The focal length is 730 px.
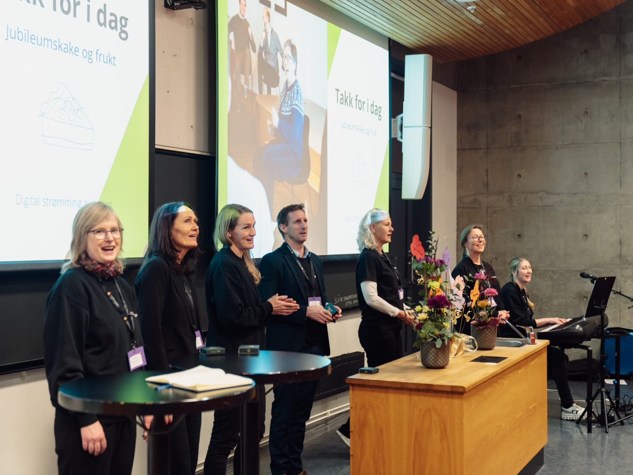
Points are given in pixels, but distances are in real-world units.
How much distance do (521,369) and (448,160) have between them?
15.9 feet

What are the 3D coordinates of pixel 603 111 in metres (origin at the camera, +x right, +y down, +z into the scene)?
(3.23, -1.43, 8.27)

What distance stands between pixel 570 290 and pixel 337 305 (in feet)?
11.6

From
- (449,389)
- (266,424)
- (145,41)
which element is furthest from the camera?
(266,424)

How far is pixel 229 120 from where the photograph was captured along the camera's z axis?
15.0ft

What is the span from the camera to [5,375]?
3.17 metres

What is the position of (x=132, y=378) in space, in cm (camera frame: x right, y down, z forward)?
(-54, 41, 212)

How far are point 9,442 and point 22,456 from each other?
0.11 meters

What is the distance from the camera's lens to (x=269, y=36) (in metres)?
4.99

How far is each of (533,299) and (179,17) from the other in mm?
5749

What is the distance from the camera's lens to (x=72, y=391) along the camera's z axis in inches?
74.6

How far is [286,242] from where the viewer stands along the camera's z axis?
4.06m

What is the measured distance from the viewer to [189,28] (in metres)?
4.41

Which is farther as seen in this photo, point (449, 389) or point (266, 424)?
point (266, 424)

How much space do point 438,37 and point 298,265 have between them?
12.9ft

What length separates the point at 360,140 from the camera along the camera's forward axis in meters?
6.29

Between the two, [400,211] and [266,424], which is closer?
[266,424]

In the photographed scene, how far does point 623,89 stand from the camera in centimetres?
819

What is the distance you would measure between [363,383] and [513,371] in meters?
1.09

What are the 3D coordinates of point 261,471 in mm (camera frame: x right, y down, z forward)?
(-336, 1424, 4420)

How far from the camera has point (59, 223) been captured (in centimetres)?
336

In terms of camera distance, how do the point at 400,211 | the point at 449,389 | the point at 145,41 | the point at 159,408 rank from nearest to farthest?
the point at 159,408 → the point at 449,389 → the point at 145,41 → the point at 400,211

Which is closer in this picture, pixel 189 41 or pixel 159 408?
pixel 159 408
